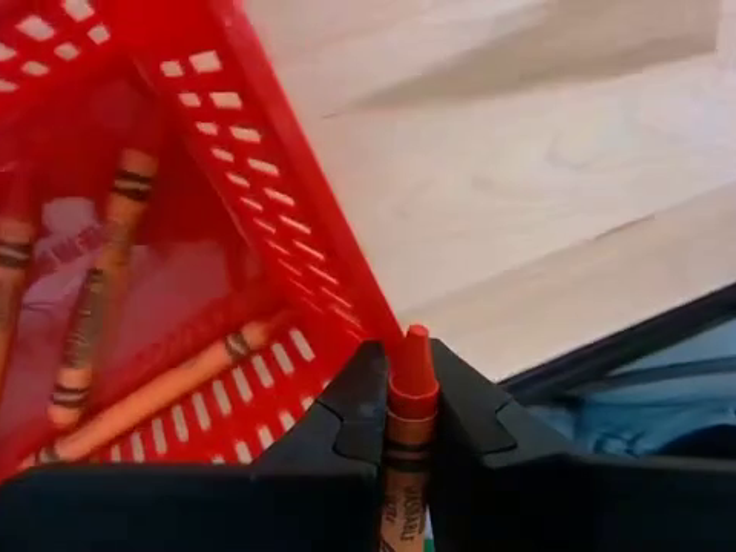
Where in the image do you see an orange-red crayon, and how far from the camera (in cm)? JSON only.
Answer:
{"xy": [410, 384], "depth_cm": 8.2}

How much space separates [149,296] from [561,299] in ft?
0.496

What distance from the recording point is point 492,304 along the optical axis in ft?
0.619

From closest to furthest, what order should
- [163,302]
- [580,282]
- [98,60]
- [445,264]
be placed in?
[98,60]
[163,302]
[445,264]
[580,282]

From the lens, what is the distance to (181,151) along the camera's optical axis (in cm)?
13.1

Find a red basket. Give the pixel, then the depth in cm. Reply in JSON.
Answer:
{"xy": [241, 169], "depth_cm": 11.3}

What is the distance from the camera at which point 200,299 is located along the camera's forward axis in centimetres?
15.0

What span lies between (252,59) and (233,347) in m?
0.098

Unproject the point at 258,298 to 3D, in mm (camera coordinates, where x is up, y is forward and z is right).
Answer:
(-7, 155, -35)

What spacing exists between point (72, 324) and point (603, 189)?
17.7 centimetres

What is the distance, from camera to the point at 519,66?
146mm

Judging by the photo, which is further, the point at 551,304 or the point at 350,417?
the point at 551,304

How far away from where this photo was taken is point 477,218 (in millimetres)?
168

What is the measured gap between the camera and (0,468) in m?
0.151

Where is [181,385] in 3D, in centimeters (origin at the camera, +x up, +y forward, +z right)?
(-3.4, 15.2, -5.8)

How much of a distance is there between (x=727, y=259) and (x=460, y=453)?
21.0 centimetres

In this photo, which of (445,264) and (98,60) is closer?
(98,60)

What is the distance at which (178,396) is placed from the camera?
153 millimetres

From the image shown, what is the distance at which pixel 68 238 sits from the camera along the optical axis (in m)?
0.130
